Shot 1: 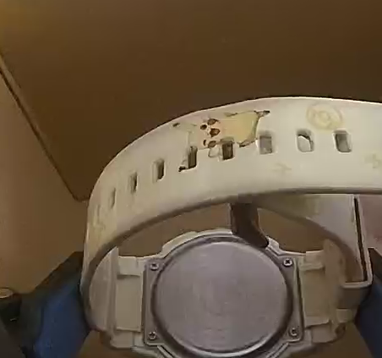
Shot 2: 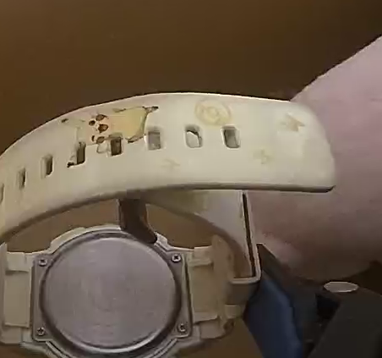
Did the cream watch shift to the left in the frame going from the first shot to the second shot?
yes
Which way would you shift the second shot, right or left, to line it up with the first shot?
right
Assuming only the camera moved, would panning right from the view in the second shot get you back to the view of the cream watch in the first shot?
no
